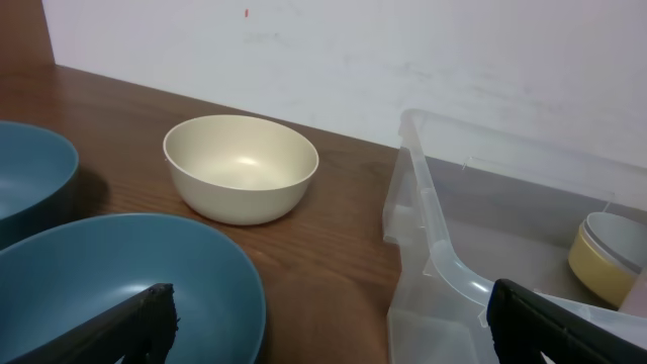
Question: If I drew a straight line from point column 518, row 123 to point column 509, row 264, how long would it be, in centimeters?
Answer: approximately 29.7 centimeters

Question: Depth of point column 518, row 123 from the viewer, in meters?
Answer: approximately 0.576 meters

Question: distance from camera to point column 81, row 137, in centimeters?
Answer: approximately 43.4 centimeters

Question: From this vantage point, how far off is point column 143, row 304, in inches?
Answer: approximately 3.1 inches

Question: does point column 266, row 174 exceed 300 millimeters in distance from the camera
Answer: yes

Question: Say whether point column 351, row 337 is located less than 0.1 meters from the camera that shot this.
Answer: no

